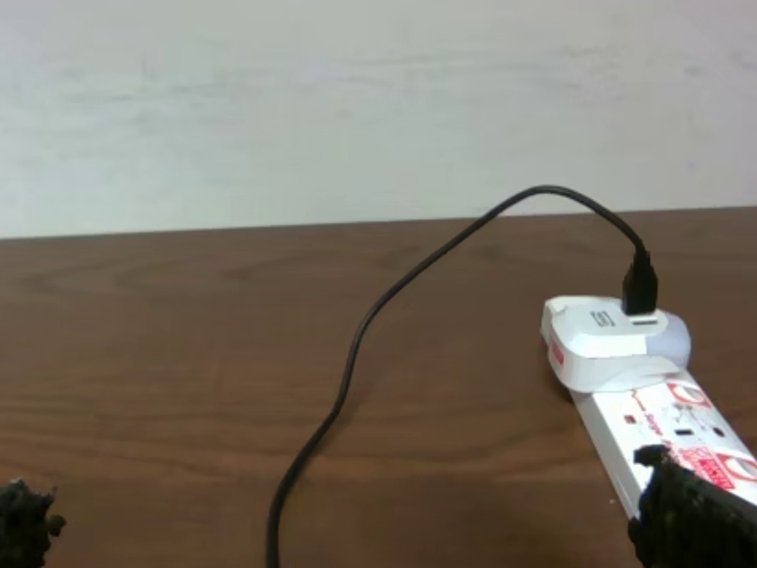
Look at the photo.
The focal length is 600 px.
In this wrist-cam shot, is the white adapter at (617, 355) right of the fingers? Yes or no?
Yes.
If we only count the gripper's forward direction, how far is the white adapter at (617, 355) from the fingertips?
The white adapter at (617, 355) is 21.1 centimetres ahead.
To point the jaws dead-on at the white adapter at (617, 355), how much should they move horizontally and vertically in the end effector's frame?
It's 15.6 centimetres right and 8.2 centimetres down.
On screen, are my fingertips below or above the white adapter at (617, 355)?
In the frame, the fingertips are below the white adapter at (617, 355).
